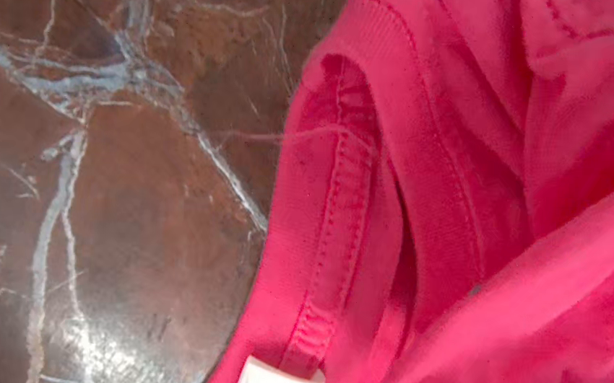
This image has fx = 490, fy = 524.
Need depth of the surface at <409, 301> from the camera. approx. 14.8 cm
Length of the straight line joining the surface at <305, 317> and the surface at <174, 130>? approx. 6.2 cm
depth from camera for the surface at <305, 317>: approx. 14.4 cm
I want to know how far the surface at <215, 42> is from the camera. approx. 13.8 cm
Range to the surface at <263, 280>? approx. 14.3 cm
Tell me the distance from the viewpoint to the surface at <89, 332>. approx. 14.6 cm
